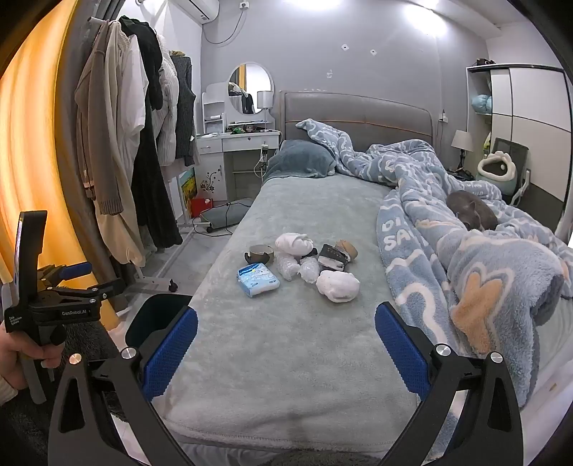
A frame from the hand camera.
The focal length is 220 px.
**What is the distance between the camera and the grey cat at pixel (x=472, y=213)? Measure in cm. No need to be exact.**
55 centimeters

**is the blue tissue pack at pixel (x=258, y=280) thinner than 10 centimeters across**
yes

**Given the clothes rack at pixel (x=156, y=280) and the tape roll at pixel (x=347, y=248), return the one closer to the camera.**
the tape roll

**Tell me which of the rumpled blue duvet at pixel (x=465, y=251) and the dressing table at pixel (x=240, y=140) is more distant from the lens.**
the dressing table

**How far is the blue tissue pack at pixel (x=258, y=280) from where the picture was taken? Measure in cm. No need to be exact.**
37 centimeters

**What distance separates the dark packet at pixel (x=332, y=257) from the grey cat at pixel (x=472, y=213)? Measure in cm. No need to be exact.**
59 centimeters

